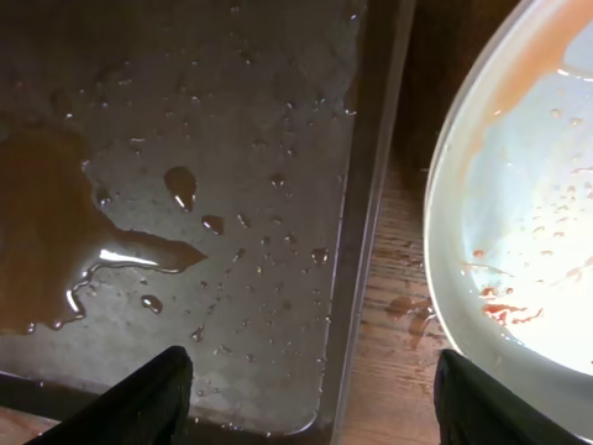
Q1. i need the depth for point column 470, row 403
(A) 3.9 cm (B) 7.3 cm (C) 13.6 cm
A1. B

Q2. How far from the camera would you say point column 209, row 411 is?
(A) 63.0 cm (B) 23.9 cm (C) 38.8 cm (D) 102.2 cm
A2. B

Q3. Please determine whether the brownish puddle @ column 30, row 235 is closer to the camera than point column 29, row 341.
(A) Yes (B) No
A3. A

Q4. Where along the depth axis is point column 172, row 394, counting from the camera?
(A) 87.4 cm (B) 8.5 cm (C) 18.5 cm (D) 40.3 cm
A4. B

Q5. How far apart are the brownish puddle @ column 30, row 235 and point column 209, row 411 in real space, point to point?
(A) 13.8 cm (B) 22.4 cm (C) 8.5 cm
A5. A

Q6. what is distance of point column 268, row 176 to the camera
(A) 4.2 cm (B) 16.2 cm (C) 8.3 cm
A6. B

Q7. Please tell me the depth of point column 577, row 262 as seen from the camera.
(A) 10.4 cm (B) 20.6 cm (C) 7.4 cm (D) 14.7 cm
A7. D

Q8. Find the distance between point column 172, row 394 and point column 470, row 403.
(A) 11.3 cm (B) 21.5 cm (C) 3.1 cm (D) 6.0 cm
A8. D

